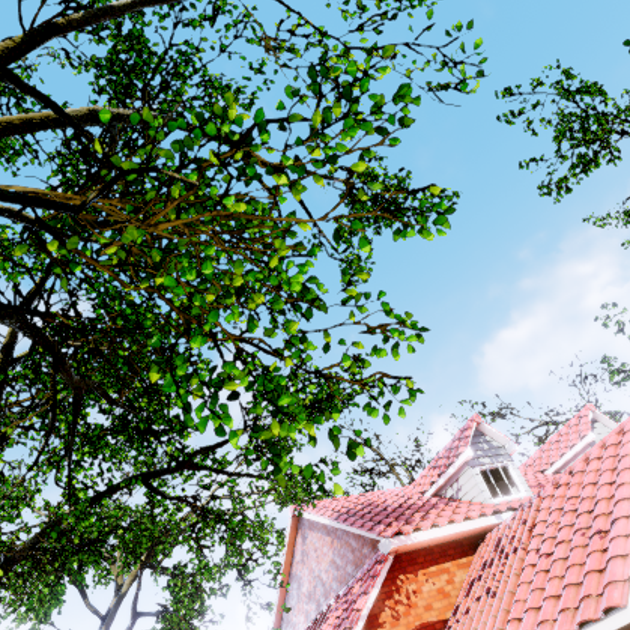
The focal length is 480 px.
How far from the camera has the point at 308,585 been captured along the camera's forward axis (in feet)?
57.0

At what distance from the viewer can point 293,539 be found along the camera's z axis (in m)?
18.5

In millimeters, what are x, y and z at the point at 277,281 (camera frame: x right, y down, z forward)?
(-310, -310, 4159)

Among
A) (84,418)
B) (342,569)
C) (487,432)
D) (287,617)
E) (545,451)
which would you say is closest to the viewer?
(84,418)

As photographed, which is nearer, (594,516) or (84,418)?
(594,516)

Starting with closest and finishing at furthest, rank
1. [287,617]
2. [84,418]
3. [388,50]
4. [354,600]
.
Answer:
1. [388,50]
2. [84,418]
3. [354,600]
4. [287,617]

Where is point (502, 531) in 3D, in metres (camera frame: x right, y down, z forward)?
(4.84, 5.42, 12.71)

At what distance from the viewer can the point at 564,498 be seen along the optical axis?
10.5m

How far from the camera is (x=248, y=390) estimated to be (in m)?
4.99

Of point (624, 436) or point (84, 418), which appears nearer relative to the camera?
point (624, 436)

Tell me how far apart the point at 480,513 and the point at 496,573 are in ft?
8.34

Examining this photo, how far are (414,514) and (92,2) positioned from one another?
14.6 metres

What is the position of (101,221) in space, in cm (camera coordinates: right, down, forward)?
(-475, -217, 1103)

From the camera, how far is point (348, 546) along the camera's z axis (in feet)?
49.1

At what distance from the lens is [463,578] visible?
13039 mm

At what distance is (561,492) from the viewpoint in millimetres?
10701

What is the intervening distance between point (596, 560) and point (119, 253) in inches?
327

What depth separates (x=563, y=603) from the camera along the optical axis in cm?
787

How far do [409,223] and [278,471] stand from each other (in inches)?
103

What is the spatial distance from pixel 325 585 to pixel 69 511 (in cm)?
887

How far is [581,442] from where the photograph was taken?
18.2 m

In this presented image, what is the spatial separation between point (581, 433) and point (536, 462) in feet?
10.2

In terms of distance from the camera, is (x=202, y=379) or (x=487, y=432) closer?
(x=202, y=379)
